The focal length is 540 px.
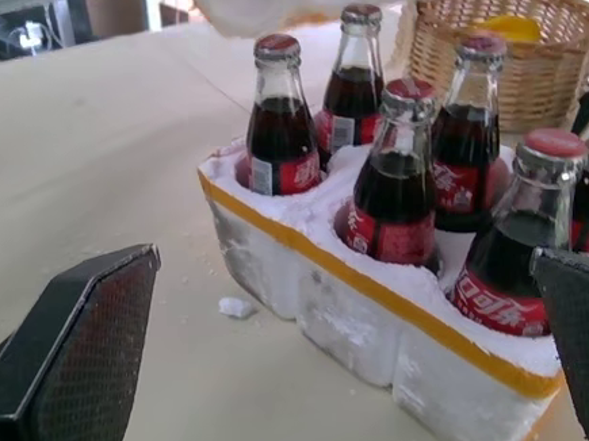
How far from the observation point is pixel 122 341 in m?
0.081

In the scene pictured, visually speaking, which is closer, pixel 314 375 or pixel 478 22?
pixel 314 375

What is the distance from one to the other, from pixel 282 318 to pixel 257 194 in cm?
10.0

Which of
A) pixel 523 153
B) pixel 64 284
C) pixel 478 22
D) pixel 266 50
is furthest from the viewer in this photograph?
pixel 478 22

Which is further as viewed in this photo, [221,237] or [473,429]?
[221,237]

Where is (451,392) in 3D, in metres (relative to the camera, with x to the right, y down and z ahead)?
(0.080, 0.088, 0.274)

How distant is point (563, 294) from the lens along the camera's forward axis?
0.094 m

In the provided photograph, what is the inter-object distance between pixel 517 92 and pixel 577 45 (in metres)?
0.074

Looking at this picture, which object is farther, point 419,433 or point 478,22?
point 478,22

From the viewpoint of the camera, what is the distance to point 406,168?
0.278m

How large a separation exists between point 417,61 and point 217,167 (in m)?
0.347

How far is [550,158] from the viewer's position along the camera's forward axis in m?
0.219

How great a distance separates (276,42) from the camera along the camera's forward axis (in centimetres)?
31.1

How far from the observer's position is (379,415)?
1.085 ft

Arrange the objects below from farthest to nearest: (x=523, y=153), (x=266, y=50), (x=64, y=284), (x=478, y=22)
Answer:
(x=478, y=22) → (x=266, y=50) → (x=523, y=153) → (x=64, y=284)

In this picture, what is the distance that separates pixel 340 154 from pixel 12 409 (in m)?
0.336

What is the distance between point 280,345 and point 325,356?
0.032 meters

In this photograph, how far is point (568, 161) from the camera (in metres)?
0.219

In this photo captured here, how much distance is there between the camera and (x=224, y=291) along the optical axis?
41.6 cm

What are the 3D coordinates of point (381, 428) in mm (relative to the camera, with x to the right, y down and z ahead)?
(53, 127, 325)

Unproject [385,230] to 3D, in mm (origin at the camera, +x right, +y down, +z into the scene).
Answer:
(49, 6, 290)

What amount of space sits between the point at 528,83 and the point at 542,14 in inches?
5.80

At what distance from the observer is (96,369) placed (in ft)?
0.232
